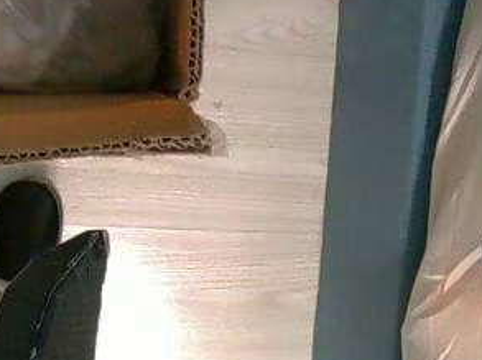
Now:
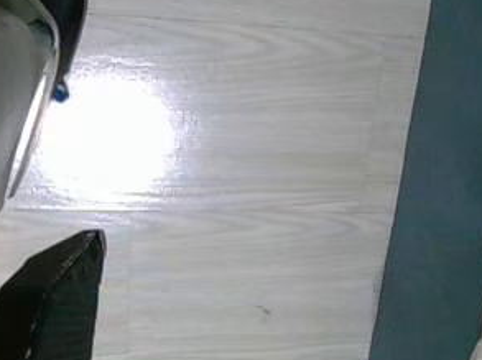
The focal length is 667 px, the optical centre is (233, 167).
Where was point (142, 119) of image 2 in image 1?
out of view
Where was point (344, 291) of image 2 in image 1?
out of view
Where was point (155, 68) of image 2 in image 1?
out of view
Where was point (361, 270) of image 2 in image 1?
out of view
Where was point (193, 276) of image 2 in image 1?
out of view
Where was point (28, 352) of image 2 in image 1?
on the gripper
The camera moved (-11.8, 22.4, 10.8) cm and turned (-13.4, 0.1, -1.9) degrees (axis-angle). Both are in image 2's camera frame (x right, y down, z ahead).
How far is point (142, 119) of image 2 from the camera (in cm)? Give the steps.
In image 1: out of view, so can't triangulate
Estimated depth ≈ 62.2 cm
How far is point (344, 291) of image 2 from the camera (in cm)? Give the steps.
In image 1: out of view, so can't triangulate
Estimated depth ≈ 73.2 cm
